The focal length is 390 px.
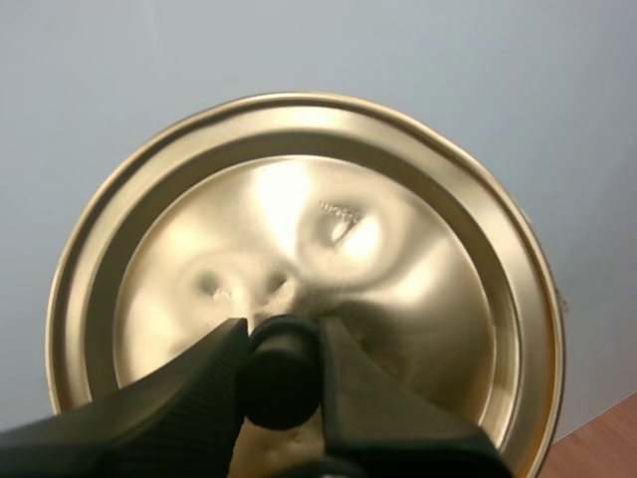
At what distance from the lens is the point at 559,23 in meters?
0.342

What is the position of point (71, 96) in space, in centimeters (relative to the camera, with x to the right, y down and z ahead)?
(-18.5, -10.4, 27.9)

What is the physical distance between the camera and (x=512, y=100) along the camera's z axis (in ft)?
1.180

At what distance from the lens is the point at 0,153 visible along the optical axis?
0.284 m

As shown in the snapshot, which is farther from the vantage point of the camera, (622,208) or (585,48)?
(622,208)

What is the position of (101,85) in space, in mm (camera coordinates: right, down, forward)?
(-164, -112, 281)

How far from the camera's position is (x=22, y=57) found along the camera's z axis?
26.5 cm

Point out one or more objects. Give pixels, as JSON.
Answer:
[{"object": "lid", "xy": [300, 229]}]

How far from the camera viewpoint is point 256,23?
288 millimetres

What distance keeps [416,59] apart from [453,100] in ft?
0.168

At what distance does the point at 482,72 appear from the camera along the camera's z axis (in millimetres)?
343

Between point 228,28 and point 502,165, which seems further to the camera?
point 502,165

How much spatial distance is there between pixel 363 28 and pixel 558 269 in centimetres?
35.0

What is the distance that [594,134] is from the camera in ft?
1.297

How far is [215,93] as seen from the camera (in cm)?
30.0

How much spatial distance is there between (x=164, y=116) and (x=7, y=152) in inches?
4.58

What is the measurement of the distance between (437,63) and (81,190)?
312 mm

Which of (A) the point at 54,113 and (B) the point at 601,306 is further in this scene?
(B) the point at 601,306
